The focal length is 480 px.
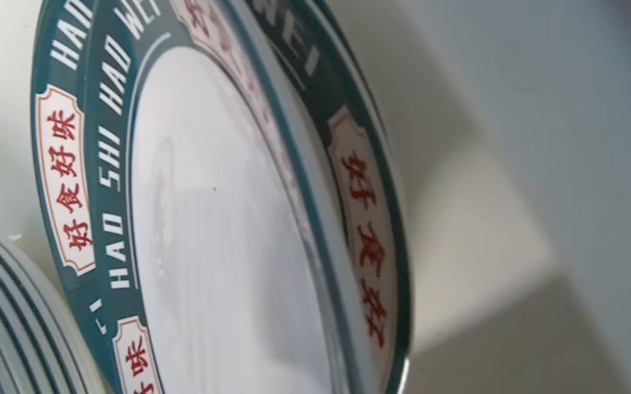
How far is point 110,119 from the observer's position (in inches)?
6.86

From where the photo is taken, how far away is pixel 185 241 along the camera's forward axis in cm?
16.9

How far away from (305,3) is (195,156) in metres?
0.066

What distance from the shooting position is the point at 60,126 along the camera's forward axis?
0.192 m

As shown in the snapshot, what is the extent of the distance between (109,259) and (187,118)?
0.280 ft

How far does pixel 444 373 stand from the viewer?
0.462 ft

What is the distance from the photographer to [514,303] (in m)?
0.123

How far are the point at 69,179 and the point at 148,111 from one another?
0.218ft

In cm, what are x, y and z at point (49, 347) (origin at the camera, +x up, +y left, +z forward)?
(-6.4, 12.3, 22.4)

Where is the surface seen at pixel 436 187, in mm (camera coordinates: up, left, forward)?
(3, -31, 125)

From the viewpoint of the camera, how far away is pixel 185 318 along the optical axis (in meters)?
0.180

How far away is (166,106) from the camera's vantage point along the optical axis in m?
0.151

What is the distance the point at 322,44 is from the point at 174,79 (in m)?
0.059

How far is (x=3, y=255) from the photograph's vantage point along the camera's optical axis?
9.46 inches

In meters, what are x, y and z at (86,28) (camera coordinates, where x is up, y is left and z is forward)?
(0.056, 0.081, 0.163)

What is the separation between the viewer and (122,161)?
0.584 feet

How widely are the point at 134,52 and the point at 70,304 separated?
124mm

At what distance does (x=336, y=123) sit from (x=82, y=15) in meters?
0.108
